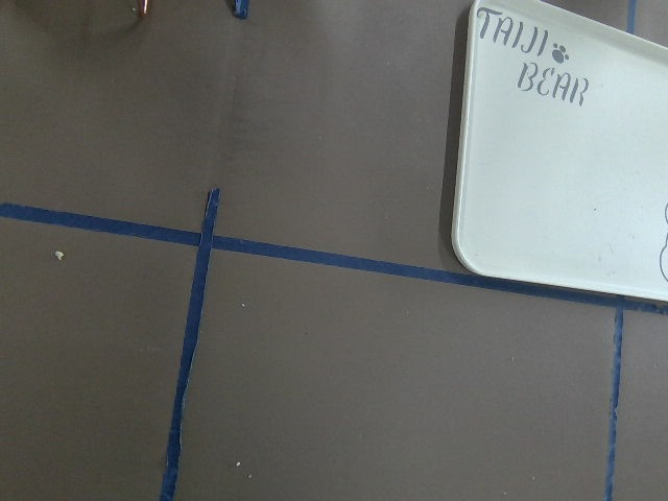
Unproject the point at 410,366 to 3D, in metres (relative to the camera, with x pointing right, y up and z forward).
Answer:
(0.063, -0.094, 0.401)

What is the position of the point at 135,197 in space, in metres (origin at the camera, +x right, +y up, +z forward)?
(-0.141, 0.039, 0.342)

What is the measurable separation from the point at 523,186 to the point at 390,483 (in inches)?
11.17

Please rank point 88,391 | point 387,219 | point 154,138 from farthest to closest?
1. point 387,219
2. point 154,138
3. point 88,391

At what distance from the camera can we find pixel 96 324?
1.081ft

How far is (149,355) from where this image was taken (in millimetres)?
339

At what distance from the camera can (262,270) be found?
1.206 feet

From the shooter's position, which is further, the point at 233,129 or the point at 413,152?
the point at 413,152

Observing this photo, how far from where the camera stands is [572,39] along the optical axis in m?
0.48

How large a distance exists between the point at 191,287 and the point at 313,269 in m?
0.09

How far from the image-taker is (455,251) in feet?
1.36

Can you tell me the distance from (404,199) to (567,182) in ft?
0.57

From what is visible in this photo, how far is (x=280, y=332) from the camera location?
0.37m

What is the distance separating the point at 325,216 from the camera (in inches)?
15.21

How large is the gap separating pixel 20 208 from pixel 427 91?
326mm

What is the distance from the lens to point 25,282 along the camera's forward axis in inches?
12.52

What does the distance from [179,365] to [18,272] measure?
0.12 metres

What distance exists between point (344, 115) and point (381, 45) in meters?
0.07

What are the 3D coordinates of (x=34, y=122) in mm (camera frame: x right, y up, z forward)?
(-202, 88, 325)

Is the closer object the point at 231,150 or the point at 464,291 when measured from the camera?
the point at 231,150

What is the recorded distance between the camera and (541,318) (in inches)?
17.53

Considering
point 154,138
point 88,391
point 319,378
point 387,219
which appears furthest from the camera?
point 387,219

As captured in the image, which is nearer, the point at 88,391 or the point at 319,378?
the point at 88,391
